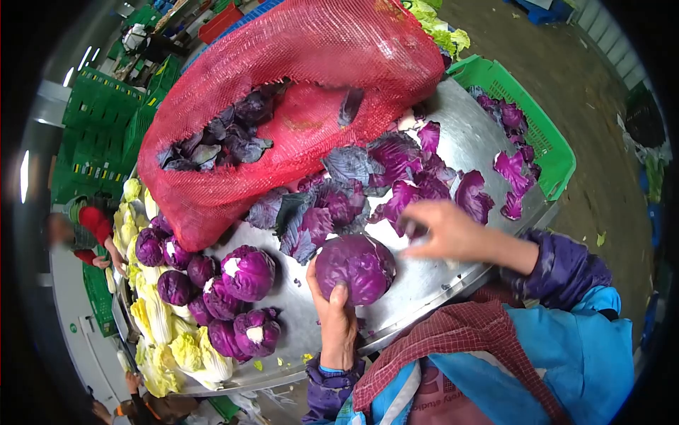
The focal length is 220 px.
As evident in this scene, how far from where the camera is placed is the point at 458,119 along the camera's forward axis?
1.305 feet

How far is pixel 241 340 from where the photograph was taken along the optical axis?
379 mm

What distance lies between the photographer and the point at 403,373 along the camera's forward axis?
0.185m

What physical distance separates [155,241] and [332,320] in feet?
1.804

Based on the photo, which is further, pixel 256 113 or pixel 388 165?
pixel 256 113

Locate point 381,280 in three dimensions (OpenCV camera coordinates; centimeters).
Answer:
(4.7, 8.4, 27.7)

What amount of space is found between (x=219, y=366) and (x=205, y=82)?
70.7cm

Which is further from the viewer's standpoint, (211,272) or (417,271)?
(211,272)

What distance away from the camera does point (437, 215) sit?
25.2 cm

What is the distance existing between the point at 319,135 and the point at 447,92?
1.039 ft

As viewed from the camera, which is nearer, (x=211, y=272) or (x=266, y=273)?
(x=266, y=273)

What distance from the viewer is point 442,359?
7.14 inches

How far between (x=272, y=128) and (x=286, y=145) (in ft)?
0.253

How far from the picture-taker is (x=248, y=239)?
19.61 inches

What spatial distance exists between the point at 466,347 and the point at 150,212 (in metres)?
0.913

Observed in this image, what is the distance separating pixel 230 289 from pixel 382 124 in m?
0.444

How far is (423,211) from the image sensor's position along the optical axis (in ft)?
0.868

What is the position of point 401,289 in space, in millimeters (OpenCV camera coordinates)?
(109, 144, 406)

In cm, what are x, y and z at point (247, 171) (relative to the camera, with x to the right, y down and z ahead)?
(-19.6, -8.9, 39.6)

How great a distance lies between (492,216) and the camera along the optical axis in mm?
371

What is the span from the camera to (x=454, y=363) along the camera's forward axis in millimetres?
168
